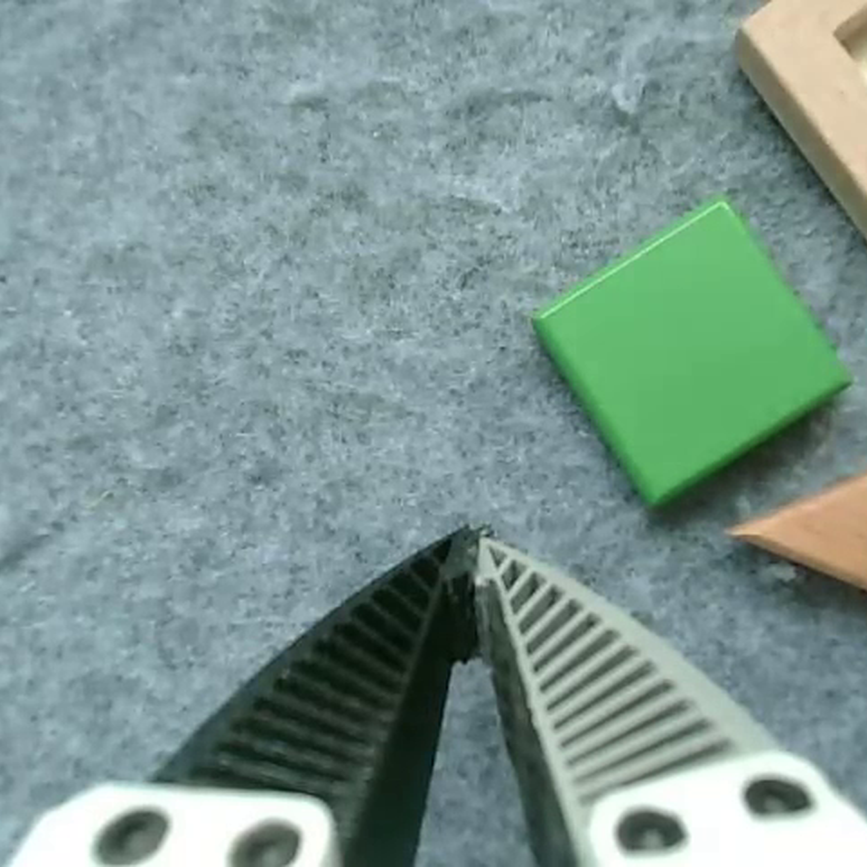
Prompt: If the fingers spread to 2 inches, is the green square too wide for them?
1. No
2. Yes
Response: 1

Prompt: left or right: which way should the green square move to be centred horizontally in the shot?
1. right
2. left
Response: 2

